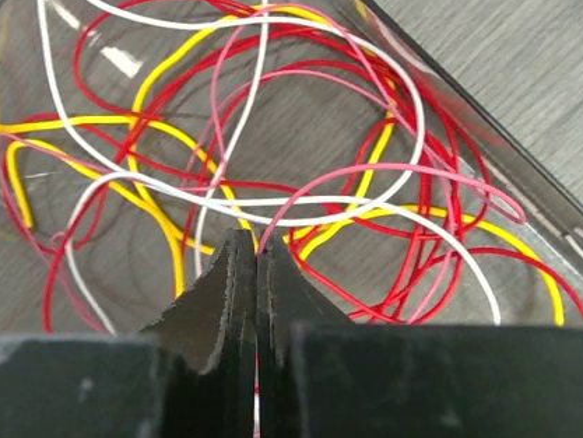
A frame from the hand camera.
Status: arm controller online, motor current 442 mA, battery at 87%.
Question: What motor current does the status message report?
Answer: The reported motor current is 442 mA.

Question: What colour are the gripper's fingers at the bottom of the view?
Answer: Black or dark grey

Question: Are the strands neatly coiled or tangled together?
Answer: Tangled together

Question: Determine whether the point at <490, 139> is located at a distance greater than 46 centimeters from the camera. Return a boolean.
Answer: false

Question: depth from camera for the spot at <575, 309>
A rough figure will do.
Answer: roughly 20 centimeters

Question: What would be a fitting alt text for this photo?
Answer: A gripper's dark jaws reach into a loose jumble of colourful wires.

Question: Report the depth value at the spot at <420, 107>. A rough figure will do.
Answer: roughly 18 centimeters

